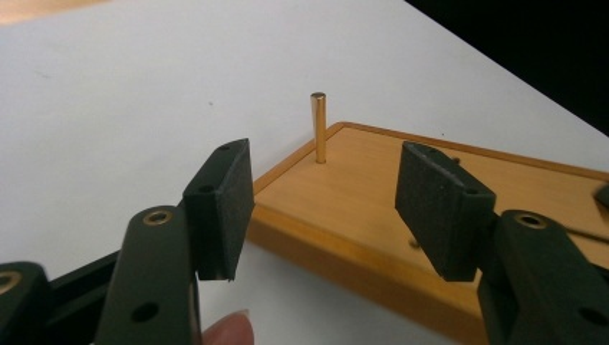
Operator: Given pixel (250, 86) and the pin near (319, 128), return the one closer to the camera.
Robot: The pin near (319, 128).
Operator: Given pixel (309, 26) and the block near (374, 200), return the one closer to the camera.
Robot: The block near (374, 200).
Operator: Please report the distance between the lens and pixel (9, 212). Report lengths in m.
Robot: 0.149 m.
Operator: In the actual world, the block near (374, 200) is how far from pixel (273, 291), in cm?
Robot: 7.2 cm.
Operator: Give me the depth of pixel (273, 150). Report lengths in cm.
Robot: 21.9 cm.
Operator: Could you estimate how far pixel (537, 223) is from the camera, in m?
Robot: 0.071 m.
